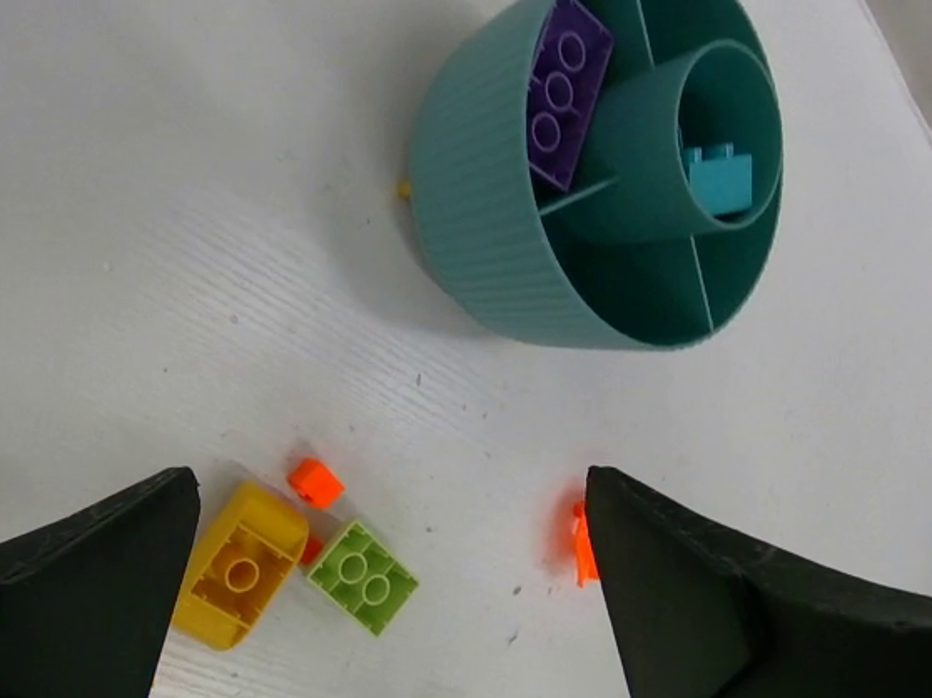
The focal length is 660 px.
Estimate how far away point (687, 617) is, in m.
0.10
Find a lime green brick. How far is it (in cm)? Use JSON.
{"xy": [361, 576], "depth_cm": 27.5}
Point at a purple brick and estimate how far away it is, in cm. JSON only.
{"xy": [567, 85], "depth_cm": 23.0}
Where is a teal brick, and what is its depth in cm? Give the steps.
Location: (724, 176)
Opposite edges: (716, 147), (726, 214)
Apparent size = √((726 − 716)² + (214 − 147)²) = 68 px
Physical size ≈ 2.4 cm
Distance = focal length × physical size ÷ apparent size = 660 × 2.4 ÷ 68 = 23.3 cm
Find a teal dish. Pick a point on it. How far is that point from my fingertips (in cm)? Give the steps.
Where the fingertips would meet: at (386, 481), depth ≈ 14.9 cm
Teal dish: at (491, 219), depth ≈ 22.7 cm
Forward = object depth − fingertip depth = 22.7 − 14.9 = 7.8 cm
Right of the fingertips ≈ 3.4 cm
Down from the fingertips ≈ -8.3 cm
Distance = √(forward² + right² + down²) = √(7.8² + 3.4² + (-8.3)²) = 11.9 cm
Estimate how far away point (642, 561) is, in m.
0.11
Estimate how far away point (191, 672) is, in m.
0.26
